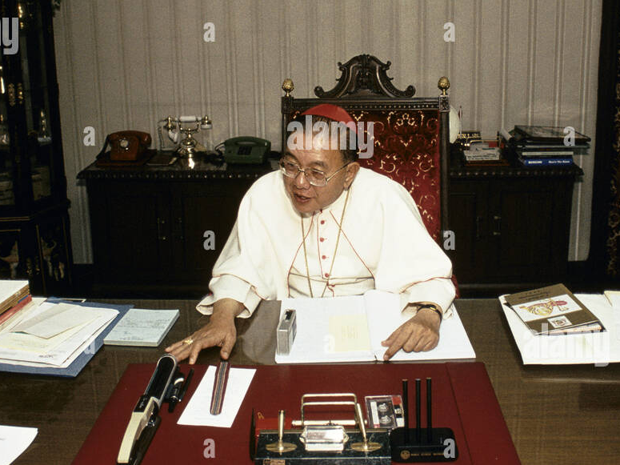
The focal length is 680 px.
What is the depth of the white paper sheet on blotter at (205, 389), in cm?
139.2
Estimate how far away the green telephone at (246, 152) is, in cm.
372.7
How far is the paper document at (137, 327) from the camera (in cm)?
172.3
